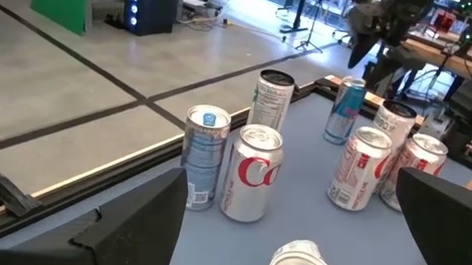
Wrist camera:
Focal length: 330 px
Before the grasp: does the blue-tabbed can located at x=209, y=117 fit within a 2 cm grip aperture? (Y/N)
N
Does the red can located at x=257, y=152 have a width larger than 10 cm? (Y/N)
N
How long is the red can located at x=257, y=152 please? Answer in a sentence.
It's about 13 cm long.
Could you tell me the width of the slim blue-and-silver energy-drink can located at x=351, y=92? Tell me briefly.
About 5 cm across.
